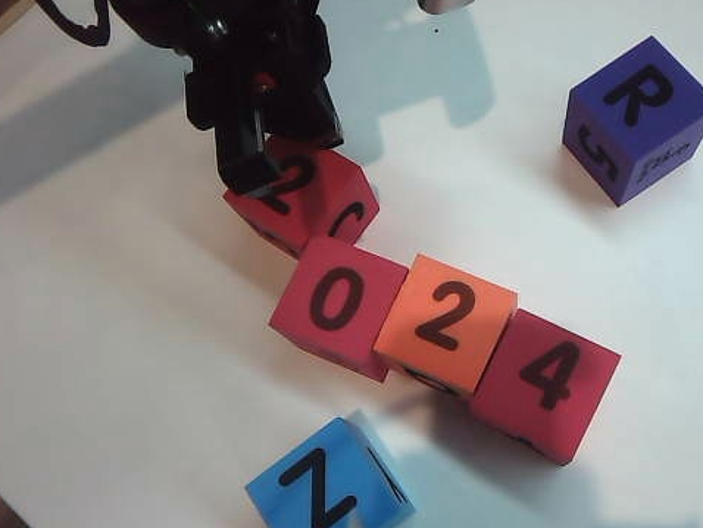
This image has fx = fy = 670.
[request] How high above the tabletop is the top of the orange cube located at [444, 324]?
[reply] It reaches 5.1 centimeters.
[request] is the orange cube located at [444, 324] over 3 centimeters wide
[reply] yes
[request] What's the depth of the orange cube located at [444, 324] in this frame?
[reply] That's 30.1 centimeters.
